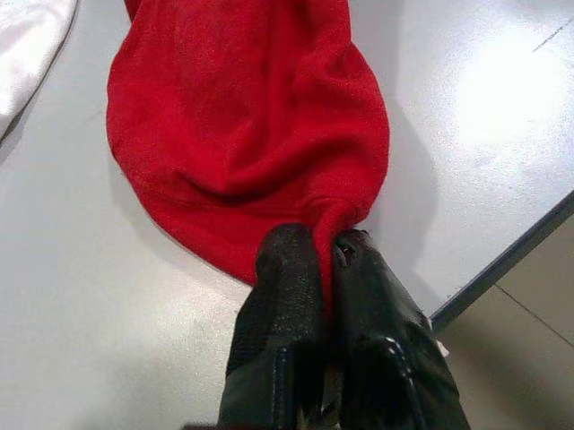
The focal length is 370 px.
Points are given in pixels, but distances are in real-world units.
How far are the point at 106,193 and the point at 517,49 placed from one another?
0.564 feet

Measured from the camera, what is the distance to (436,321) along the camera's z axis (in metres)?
0.091

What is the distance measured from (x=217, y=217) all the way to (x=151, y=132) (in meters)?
0.052

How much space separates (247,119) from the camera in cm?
12.0

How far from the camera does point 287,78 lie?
0.125 metres

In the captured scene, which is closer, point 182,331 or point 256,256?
point 256,256

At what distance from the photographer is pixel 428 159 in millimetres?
111

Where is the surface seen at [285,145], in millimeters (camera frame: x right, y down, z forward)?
(-2, -21, 109)

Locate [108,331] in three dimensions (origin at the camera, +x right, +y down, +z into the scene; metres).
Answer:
(-0.062, 0.039, 0.125)

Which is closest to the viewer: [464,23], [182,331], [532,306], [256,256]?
[256,256]

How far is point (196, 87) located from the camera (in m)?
0.135

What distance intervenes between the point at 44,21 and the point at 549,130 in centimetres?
38.2

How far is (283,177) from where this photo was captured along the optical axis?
0.361 ft

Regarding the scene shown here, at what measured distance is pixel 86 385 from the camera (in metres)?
0.117

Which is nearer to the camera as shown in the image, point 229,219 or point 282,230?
point 282,230

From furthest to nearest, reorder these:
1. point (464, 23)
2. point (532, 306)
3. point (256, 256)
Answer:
1. point (532, 306)
2. point (464, 23)
3. point (256, 256)

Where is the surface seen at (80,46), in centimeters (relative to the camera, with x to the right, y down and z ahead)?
(-16.4, -13.4, 28.2)

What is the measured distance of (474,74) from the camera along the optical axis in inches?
4.91

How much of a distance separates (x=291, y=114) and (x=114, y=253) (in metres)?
0.086

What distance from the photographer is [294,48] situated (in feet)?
0.417

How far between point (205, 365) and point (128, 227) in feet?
0.223

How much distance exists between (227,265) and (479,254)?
0.073 metres

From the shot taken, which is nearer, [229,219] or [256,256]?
[256,256]
